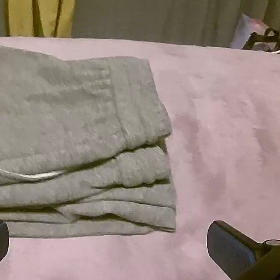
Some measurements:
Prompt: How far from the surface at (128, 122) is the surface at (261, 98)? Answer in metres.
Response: roughly 0.297 metres

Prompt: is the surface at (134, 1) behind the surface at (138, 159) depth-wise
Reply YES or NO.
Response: YES

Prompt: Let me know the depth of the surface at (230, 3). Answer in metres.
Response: roughly 1.198 metres

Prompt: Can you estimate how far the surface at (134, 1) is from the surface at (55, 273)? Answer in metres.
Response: roughly 1.113 metres

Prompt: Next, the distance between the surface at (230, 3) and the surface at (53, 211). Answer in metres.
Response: roughly 1.176 metres

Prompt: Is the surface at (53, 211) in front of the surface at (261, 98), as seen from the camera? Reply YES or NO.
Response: YES

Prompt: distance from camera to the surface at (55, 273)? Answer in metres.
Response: roughly 0.280 metres

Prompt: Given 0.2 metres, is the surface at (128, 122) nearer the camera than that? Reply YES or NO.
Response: NO

